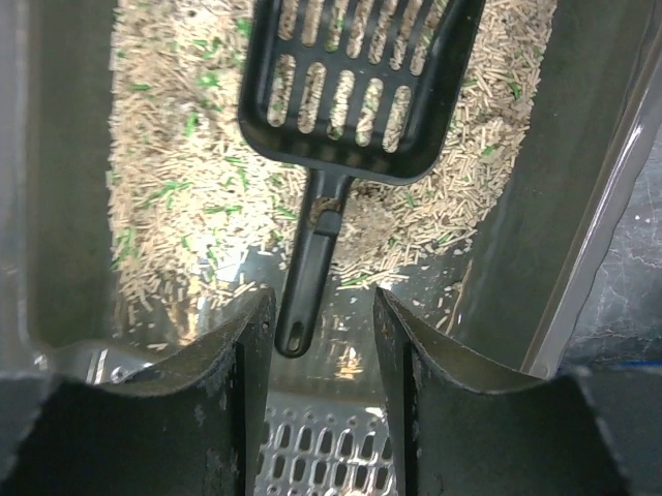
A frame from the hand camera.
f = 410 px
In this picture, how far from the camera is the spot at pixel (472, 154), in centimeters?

23.3 cm

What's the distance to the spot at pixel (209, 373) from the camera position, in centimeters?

7.7 cm

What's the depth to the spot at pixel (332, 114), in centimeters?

20.8 cm

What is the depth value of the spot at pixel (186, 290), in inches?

9.7 in

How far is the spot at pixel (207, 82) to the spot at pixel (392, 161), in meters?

0.105 m

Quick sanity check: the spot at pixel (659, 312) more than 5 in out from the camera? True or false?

true

